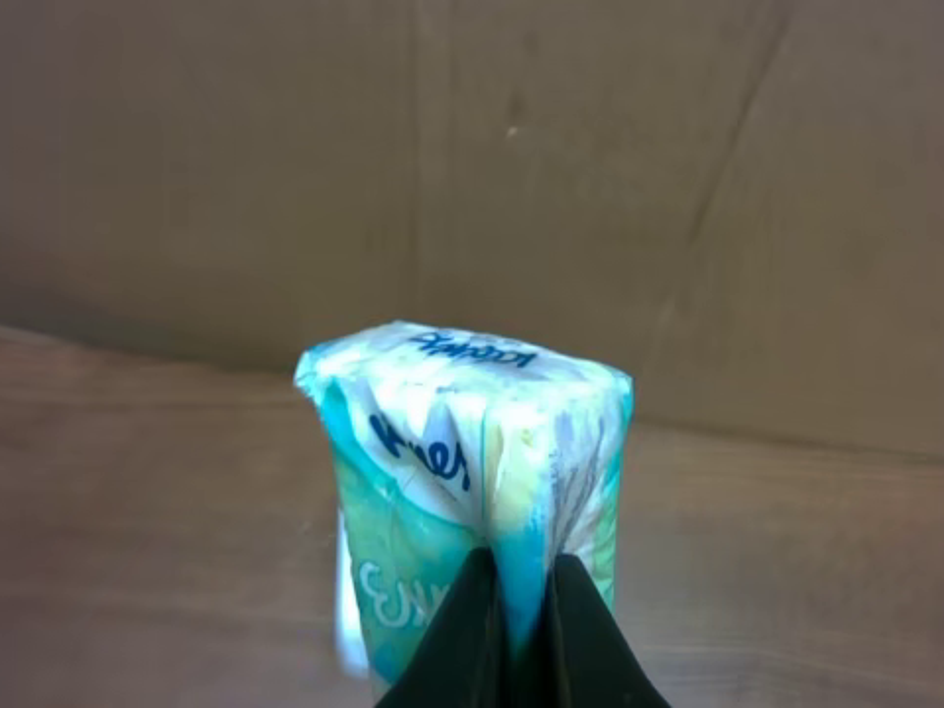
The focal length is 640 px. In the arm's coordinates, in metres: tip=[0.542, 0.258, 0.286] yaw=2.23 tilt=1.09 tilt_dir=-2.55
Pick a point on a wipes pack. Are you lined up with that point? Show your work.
Wipes pack: at (476, 421)
Going straight down, the gripper lands at: (541, 584)
Error right in the picture ≈ -0.011 m
Error up in the picture ≈ 0.016 m
Picture right, in the arm's axes = (cos(yaw), sin(yaw)) = (cos(2.23), sin(2.23)) = (-0.612, 0.790)
Picture up, in the arm's axes = (-sin(yaw), cos(yaw)) = (-0.790, -0.612)
Move = error right × picture right + error up × picture up = -0.011 × (-0.612, 0.790) + 0.016 × (-0.790, -0.612) = (-0.006, -0.018) m
Target = tip + move = (0.542, 0.258) + (-0.006, -0.018) = (0.536, 0.240) m
Distance to move = √((-0.006)² + (-0.018)²) = 0.019 m
Lined up (within 0.02 m)? 0.019 < 0.02, so yes
